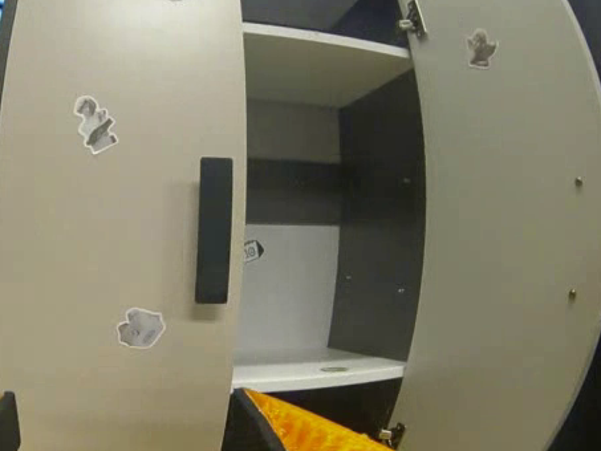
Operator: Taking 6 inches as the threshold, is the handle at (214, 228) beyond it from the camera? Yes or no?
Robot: yes
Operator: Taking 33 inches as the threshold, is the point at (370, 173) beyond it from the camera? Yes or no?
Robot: no
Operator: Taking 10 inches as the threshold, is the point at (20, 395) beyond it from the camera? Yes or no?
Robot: yes
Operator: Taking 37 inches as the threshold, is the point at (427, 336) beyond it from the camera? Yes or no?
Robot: no
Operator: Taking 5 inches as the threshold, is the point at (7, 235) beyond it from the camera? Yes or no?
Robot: yes
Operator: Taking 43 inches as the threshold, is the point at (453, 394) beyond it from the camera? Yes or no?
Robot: no
